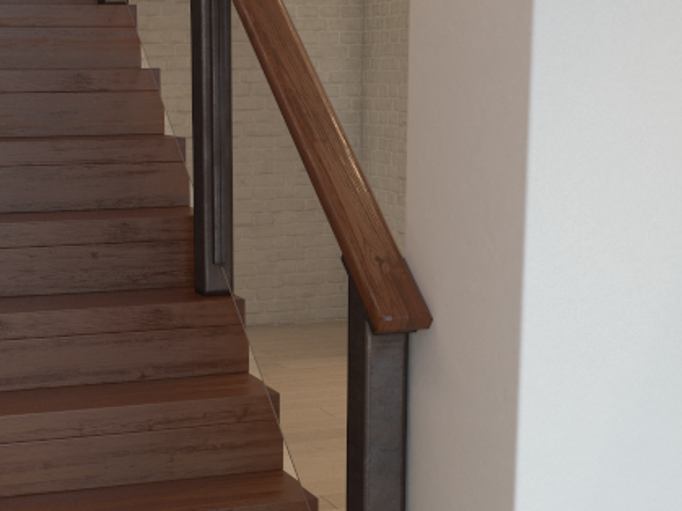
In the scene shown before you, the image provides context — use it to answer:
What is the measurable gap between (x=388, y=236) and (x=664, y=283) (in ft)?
1.83

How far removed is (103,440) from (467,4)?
135 centimetres

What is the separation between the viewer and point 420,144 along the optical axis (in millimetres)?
2635

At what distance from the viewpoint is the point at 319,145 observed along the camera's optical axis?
289cm

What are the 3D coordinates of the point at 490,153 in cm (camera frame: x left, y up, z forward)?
(-24, 16, 239)

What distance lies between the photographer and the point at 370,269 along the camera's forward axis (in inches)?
105

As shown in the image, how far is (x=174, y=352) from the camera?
3.51 m

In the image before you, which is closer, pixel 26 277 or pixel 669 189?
pixel 669 189

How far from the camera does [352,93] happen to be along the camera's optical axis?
27.8 ft

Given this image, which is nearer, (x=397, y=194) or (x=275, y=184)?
(x=275, y=184)

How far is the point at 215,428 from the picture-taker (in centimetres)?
331

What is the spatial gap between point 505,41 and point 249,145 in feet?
3.62

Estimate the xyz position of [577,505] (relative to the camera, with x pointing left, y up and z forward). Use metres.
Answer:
(-0.40, -0.42, 2.40)

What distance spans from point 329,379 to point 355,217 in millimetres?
379

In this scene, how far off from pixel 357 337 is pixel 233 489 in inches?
27.7

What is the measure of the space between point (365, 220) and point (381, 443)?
428mm

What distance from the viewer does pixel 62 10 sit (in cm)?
430

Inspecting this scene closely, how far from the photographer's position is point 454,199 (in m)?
2.52

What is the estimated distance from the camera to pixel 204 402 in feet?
10.8

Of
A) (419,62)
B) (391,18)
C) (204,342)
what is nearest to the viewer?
(419,62)

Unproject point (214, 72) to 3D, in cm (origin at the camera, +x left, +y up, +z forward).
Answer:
(31, 44, 352)

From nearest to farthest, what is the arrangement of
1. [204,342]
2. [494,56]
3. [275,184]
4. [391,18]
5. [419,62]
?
[494,56] < [419,62] < [275,184] < [204,342] < [391,18]
